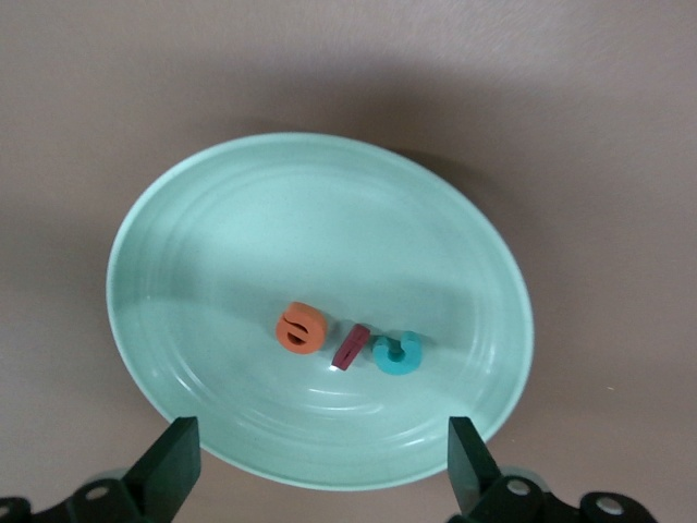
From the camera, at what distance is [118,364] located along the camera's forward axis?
9.76 inches

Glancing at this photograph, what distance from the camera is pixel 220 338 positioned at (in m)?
0.22

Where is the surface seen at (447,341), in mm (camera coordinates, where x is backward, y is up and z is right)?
(-207, -37, 47)

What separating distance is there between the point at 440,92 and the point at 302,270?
3.87 inches

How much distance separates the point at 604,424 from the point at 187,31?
279 millimetres

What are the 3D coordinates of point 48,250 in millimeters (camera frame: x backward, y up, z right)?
(-216, 8, -157)

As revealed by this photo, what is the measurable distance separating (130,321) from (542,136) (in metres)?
0.20

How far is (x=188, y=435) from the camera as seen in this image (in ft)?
0.46

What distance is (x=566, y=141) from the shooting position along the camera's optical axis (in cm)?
16.7

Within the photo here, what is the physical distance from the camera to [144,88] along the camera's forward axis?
0.573ft

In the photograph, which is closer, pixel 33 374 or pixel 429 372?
pixel 429 372

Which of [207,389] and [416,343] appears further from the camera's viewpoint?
[207,389]

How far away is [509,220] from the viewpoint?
18.4cm

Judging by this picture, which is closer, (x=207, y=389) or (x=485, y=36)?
(x=485, y=36)

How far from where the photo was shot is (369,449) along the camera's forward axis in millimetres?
236

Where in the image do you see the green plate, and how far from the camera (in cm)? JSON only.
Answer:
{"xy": [306, 218], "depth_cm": 18.7}

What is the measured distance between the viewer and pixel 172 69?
0.558 feet

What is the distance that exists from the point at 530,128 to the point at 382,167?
0.06m
